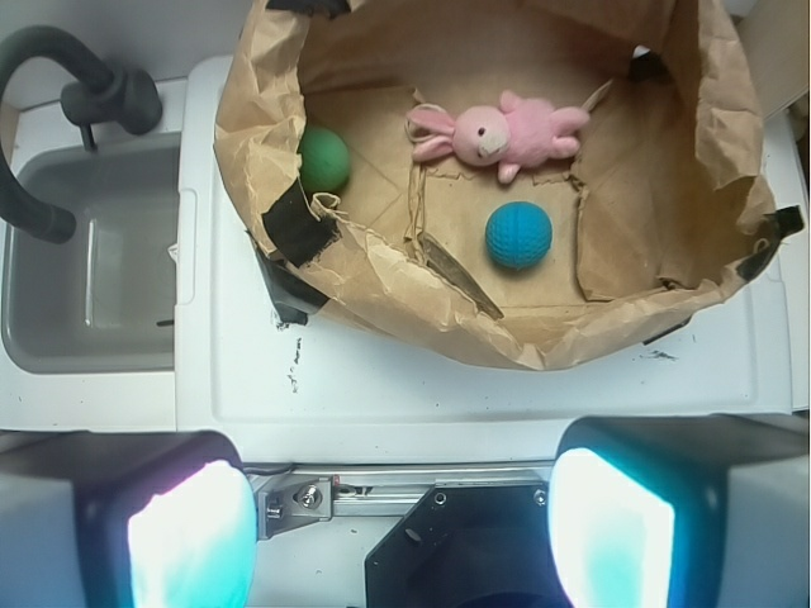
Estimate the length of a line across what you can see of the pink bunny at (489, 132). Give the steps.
Physical size ~ 10.6 cm
Edge pixels: (408, 113), (575, 153)
Apparent size = sqrt((575 - 408)**2 + (153 - 113)**2) = 172 px
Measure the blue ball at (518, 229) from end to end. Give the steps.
Physical size ~ 3.9 cm
Edge pixels: (518, 202), (518, 269)
Apparent size = 269 - 202 = 67 px
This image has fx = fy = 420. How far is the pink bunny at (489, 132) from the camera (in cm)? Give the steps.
Distance = focal length * physical size / apparent size = 420 * 10.6 / 172 = 25.9 cm
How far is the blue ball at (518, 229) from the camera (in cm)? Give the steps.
Distance = focal length * physical size / apparent size = 420 * 3.9 / 67 = 24.4 cm
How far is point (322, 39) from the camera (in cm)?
24.1
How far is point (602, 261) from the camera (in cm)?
25.7
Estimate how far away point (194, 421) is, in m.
0.276
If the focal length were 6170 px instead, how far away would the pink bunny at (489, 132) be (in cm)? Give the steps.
Distance = focal length * physical size / apparent size = 6170 * 10.6 / 172 = 380.2 cm
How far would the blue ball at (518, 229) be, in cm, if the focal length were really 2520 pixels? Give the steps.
Distance = focal length * physical size / apparent size = 2520 * 3.9 / 67 = 146.7 cm
